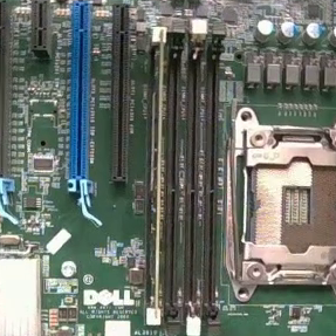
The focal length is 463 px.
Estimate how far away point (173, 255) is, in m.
0.238
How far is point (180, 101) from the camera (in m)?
0.241
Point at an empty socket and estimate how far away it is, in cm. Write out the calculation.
Position in the image: (298, 202)
Opposite edges: (295, 127), (295, 282)
Size in pixels = 282 - 127 = 155 px
True size: about 8.2 cm
Distance = focal length * true size / size in pixels = 463 * 8.2 / 155 = 24.5 cm
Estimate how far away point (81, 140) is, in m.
0.230
